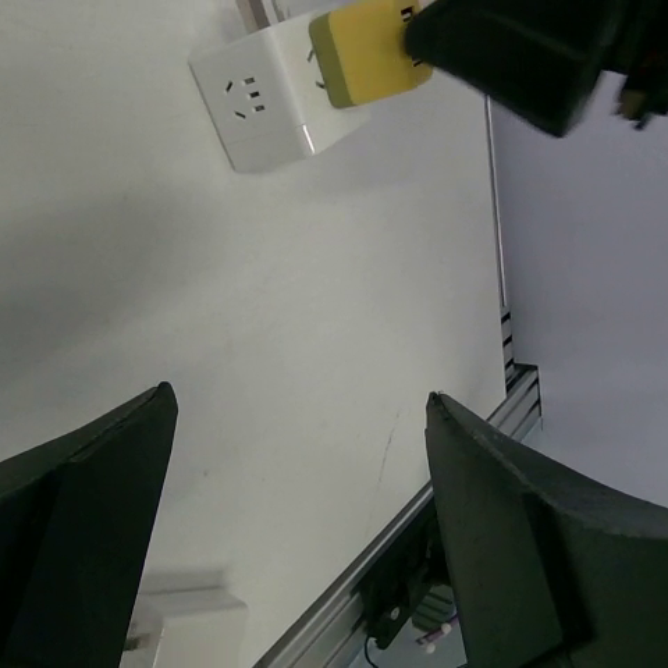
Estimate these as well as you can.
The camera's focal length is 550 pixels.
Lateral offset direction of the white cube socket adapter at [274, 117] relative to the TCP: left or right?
left

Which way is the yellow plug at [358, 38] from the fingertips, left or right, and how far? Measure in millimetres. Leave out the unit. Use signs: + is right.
20

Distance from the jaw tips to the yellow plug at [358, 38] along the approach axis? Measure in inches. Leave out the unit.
6.7

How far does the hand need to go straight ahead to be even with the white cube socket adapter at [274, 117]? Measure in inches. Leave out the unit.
6.4

